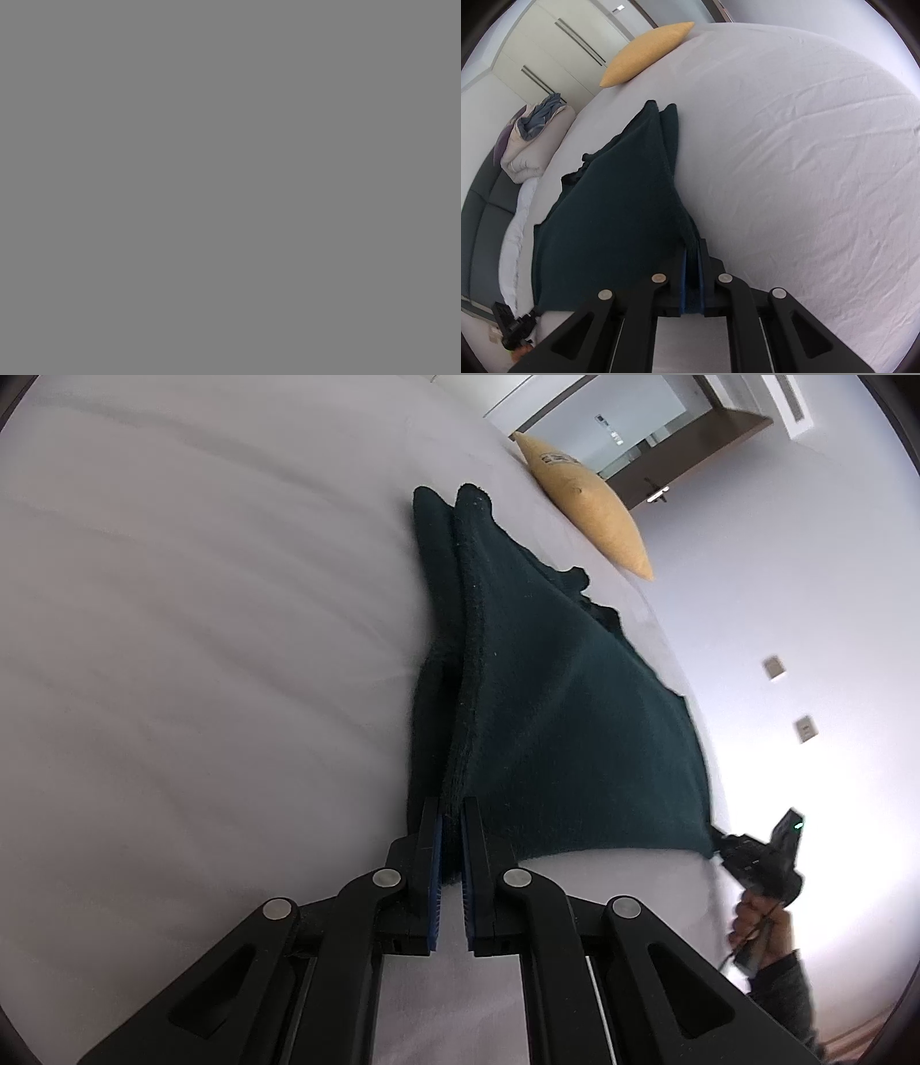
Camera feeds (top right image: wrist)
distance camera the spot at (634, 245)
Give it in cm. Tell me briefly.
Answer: From the lens, the spot at (634, 245) is about 15.2 centimetres away.
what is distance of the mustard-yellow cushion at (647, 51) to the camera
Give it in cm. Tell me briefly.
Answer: The camera is separated from the mustard-yellow cushion at (647, 51) by 44.1 centimetres.
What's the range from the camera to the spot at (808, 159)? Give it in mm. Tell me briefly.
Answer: From the viewpoint of this photo, the spot at (808, 159) is 100 millimetres away.
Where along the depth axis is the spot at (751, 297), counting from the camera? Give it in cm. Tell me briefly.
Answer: The estimated depth of the spot at (751, 297) from the camera is 6.3 centimetres.
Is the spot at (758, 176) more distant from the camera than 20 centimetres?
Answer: no
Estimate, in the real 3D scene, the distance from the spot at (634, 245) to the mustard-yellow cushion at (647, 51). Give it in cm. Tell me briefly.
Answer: The 3D distance between the spot at (634, 245) and the mustard-yellow cushion at (647, 51) comes to 63.3 centimetres.
